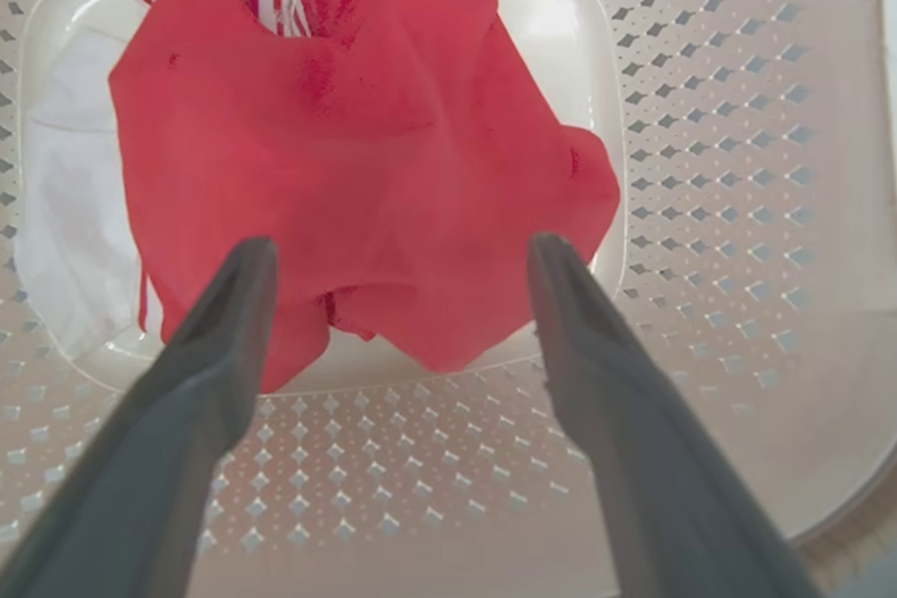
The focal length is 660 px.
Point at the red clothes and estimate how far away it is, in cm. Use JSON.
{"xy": [353, 142], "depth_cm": 18.9}
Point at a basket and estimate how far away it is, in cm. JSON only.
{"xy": [713, 23], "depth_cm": 23.8}
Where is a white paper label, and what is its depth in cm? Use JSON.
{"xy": [65, 196], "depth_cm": 27.9}
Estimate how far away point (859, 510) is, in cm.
16.0
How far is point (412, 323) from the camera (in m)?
0.20
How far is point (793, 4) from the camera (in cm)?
20.6
